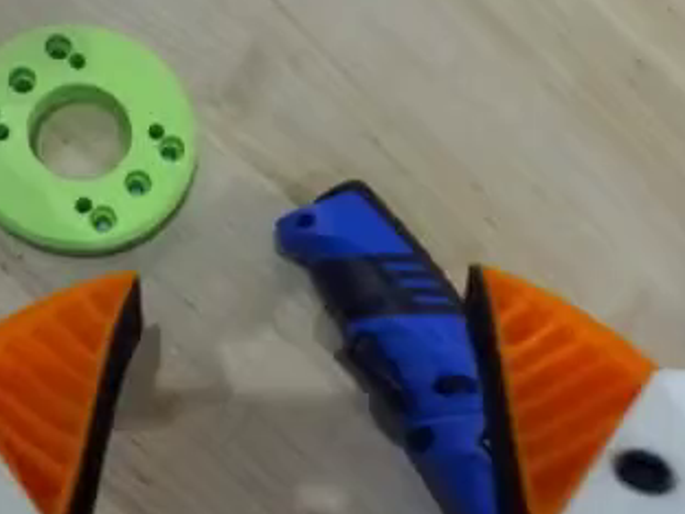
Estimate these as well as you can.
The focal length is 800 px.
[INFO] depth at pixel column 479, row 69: 0.381 meters
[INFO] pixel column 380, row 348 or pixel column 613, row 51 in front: pixel column 380, row 348
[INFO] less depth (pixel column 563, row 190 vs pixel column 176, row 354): pixel column 176, row 354
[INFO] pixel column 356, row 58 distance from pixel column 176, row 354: 0.154 meters
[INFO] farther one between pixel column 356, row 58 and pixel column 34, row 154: pixel column 356, row 58
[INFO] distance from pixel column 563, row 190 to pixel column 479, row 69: 0.069 meters
